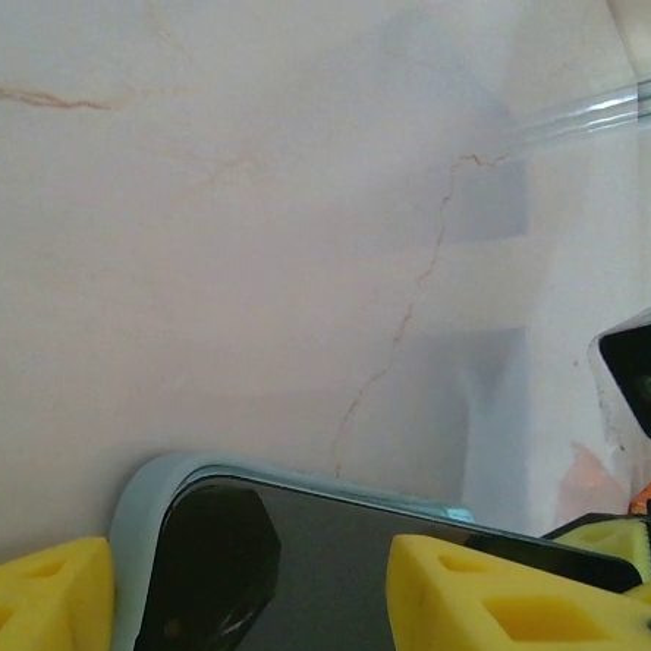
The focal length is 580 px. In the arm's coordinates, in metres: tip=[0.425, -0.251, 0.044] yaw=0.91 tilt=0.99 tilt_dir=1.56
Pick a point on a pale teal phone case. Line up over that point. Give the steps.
Pale teal phone case: pixel (135, 513)
Spot straight below the gripper: (183, 550)
Error right in the image ≈ -0.008 m
Error up in the image ≈ 0.007 m
Image right, in the arm's axes = (cos(yaw), sin(yaw)) = (cos(0.91), sin(0.91)) = (0.614, 0.790)
Image up, in the arm's axes = (-sin(yaw), cos(yaw)) = (-0.790, 0.614)
Move = error right * image right + error up * image up = -0.008 * (0.614, 0.790) + 0.007 * (-0.790, 0.614) = (-0.010, -0.002) m
Target = tip + move = (0.425, -0.251) + (-0.010, -0.002) = (0.415, -0.253) m
Length of the move = sqrt((-0.010)^2 + (-0.002)^2) = 0.010 m
Lined up before the move (within 0.02 m)? 0.010 < 0.02, so yes
